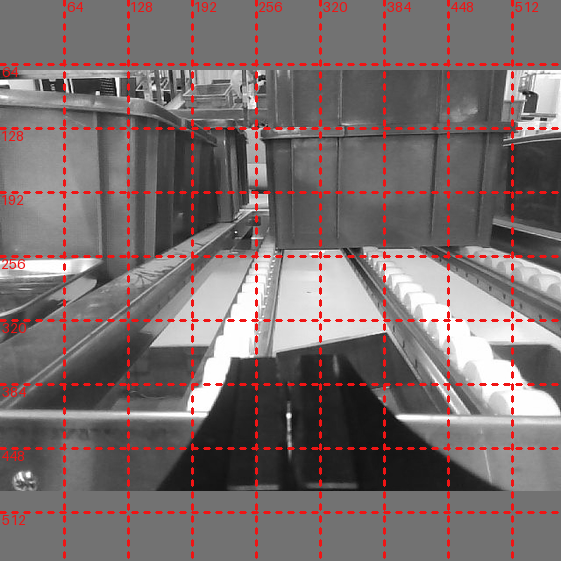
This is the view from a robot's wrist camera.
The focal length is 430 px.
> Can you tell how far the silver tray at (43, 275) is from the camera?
It's 15.5 inches away.
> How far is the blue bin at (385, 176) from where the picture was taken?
Its depth is about 24.6 inches.
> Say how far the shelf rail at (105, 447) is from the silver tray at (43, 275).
It's about 11.2 inches.
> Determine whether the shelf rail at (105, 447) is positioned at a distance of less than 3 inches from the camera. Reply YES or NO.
NO
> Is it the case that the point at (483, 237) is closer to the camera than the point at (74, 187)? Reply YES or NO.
NO
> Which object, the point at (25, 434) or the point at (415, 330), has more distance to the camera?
It would be the point at (415, 330).
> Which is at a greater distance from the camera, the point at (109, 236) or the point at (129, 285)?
The point at (109, 236) sits farther back.
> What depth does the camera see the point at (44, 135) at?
The depth is 15.3 inches.
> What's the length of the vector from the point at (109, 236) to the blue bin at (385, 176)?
Straight line: 15.4 inches.
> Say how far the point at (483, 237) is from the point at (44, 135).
Around 22.9 inches.
